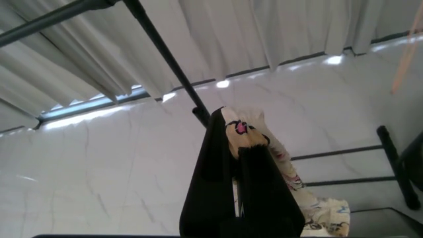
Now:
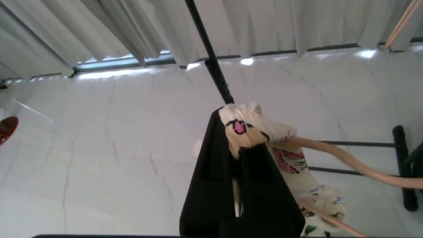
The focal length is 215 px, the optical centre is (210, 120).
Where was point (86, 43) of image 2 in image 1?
[49, 90]
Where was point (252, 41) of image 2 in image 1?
[225, 64]
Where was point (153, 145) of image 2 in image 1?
[143, 189]
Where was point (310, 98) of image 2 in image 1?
[292, 111]
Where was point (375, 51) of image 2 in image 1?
[341, 57]
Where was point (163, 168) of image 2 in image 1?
[159, 213]
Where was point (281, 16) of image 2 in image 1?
[248, 37]
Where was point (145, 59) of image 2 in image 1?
[116, 97]
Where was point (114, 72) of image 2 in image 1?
[84, 115]
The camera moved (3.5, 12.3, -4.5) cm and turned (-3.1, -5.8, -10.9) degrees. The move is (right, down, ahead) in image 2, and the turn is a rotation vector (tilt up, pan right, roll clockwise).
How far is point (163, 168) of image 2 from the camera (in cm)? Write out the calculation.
In image 1: (159, 213)
Lens distortion: small
Corrected for the turn = (159, 213) rotated by (3.1, 5.8, 10.9) degrees = (167, 189)
Disparity in y = 189 − 168 = 21 px
Pixels from centre = 189 − 120 = 69 px
Depth = (focal length × move down − pixels from centre × move ahead) ÷ disparity = (215 × 12.3 − 69 × (-4.5)) ÷ 21 = (2644.5 − (-310.5)) ÷ 21 = 2955 ÷ 21 = 140.7 cm
